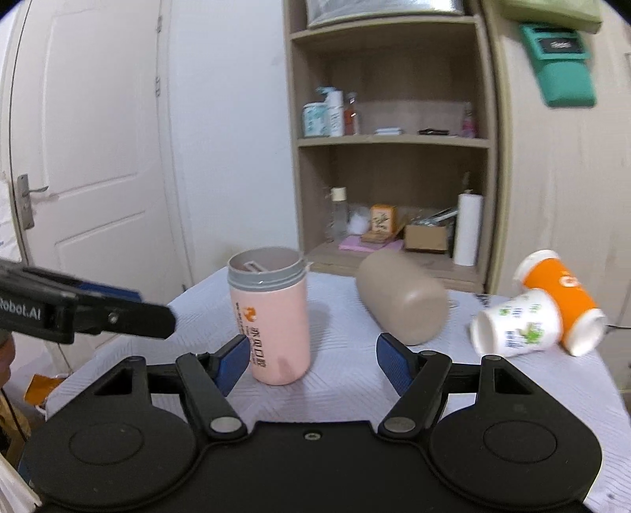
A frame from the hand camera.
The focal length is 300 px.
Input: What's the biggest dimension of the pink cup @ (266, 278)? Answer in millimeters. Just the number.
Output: 119
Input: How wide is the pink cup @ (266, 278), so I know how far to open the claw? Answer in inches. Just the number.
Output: 2.2
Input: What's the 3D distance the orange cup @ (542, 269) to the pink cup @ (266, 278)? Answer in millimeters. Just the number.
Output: 334
